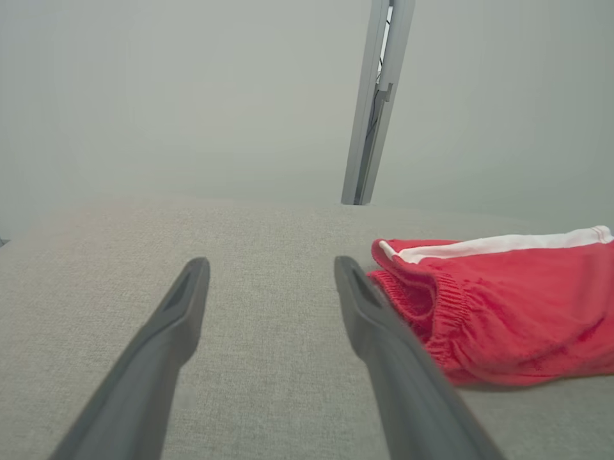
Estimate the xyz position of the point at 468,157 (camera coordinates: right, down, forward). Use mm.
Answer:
(342, -155, 705)

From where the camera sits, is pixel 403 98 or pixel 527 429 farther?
pixel 403 98

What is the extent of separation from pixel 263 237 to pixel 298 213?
83 mm

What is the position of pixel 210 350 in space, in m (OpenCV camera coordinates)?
(-0.065, 0.082, 0.205)

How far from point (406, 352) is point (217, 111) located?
666mm

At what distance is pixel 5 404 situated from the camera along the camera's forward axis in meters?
0.161

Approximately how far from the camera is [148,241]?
1.038ft

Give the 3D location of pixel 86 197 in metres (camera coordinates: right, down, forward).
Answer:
(-0.544, -0.083, 0.725)

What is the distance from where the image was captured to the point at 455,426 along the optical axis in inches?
2.16

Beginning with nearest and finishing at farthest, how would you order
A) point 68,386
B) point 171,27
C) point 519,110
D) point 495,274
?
point 68,386, point 495,274, point 171,27, point 519,110

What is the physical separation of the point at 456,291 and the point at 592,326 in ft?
0.314

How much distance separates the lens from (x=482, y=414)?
7.40 inches

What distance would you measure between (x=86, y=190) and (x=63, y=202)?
0.263 ft

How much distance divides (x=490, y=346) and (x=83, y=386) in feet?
0.807

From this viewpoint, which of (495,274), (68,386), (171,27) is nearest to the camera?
(68,386)

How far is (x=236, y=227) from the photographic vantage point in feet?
1.178

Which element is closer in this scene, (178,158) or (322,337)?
(322,337)

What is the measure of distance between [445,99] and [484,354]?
591 mm

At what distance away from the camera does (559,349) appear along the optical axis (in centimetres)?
20.1

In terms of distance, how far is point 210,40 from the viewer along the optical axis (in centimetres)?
57.8

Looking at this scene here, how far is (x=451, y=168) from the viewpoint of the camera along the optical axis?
0.718 meters

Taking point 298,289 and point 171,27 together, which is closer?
point 298,289

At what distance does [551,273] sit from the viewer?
26.9 cm
